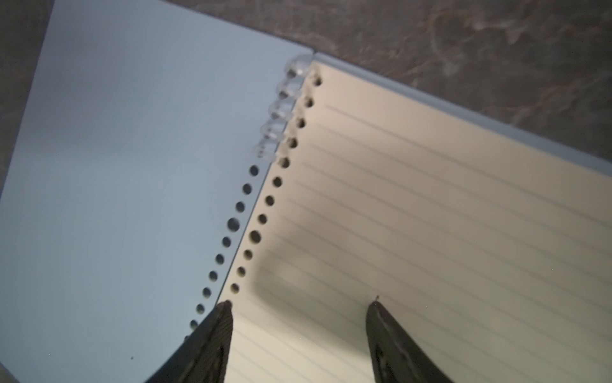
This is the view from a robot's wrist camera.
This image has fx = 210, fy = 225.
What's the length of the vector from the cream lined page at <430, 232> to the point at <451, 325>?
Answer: Around 1.5 in
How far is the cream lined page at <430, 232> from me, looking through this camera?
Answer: Around 3.7 in
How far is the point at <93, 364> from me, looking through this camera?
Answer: Around 5.3 in
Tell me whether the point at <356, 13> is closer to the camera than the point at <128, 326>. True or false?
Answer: True
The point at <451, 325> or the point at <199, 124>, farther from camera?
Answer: The point at <199, 124>
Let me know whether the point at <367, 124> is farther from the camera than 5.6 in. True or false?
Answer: False
